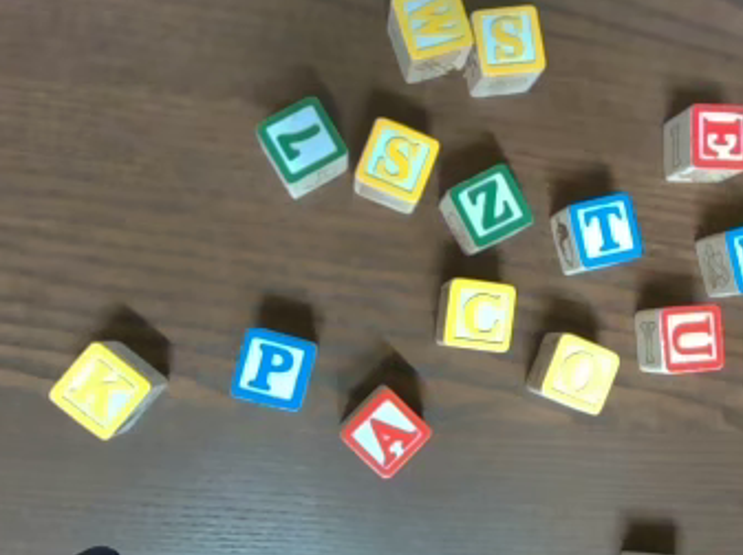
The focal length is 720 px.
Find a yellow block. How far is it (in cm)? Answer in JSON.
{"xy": [479, 302], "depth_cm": 31.9}
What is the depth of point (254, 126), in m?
0.336
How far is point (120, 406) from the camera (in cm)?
29.7
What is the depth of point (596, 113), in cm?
36.0
